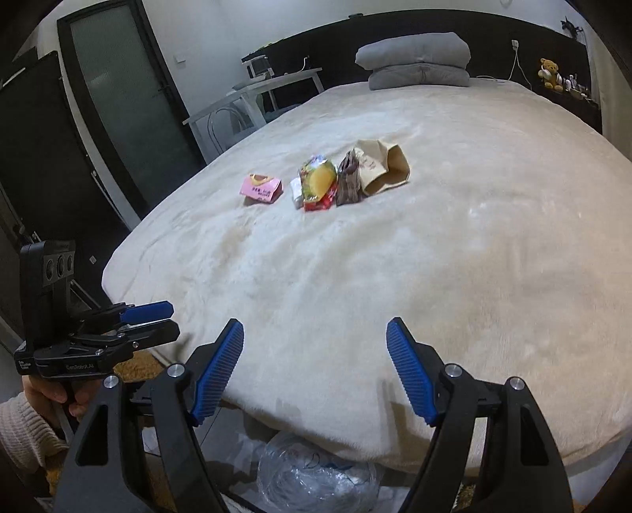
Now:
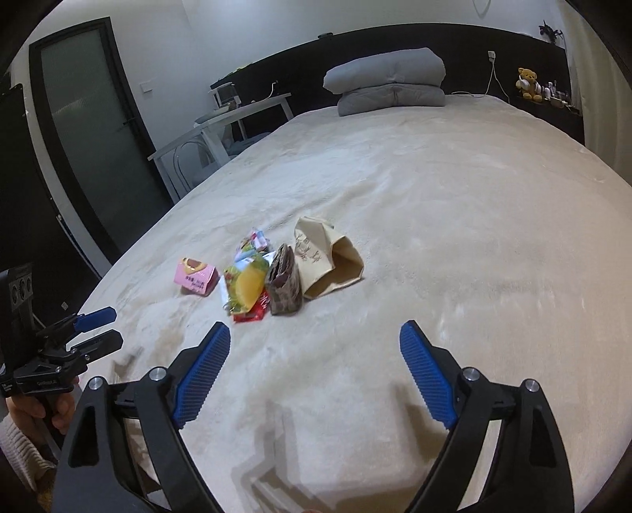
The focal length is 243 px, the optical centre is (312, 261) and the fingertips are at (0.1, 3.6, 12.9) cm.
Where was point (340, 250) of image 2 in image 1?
[391, 160]
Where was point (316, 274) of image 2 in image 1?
[373, 175]
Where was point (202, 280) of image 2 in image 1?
[269, 189]
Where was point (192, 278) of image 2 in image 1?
[259, 189]
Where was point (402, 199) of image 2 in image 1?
[433, 141]
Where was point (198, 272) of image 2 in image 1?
[264, 184]
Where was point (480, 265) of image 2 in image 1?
[496, 180]
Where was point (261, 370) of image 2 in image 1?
[335, 233]
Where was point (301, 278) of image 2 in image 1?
[361, 179]
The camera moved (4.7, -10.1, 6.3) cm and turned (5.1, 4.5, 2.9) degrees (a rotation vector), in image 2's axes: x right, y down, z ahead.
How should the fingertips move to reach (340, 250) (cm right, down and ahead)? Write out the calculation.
Same point in image 1: (391, 160)
Lens distortion: too large to triangulate
Depth by eye ≈ 23.0 cm
Right of the camera = (x - centre x) × depth / focal length = (340 - 312) × 23.0 / 243 = 2.7 cm
Down from the camera = (y - centre y) × depth / focal length = (250 - 261) × 23.0 / 243 = -1.0 cm
Offset = (right, down, depth) - fingertips = (2.7, -1.0, 23.0) - (0.1, 3.6, 12.9) = (2.6, -4.6, 10.1) cm
If I closed now, would that point be between the fingertips? no
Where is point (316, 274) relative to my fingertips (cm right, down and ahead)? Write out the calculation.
Same point in image 1: (373, 175)
Lens distortion: too large to triangulate
Depth by eye ≈ 24.5 cm
Right of the camera = (x - centre x) × depth / focal length = (316 - 312) × 24.5 / 243 = 0.4 cm
Down from the camera = (y - centre y) × depth / focal length = (274 - 261) × 24.5 / 243 = 1.3 cm
Offset = (right, down, depth) - fingertips = (0.4, 1.3, 24.5) - (0.1, 3.6, 12.9) = (0.3, -2.3, 11.6) cm
If I closed now, would that point be between the fingertips? no
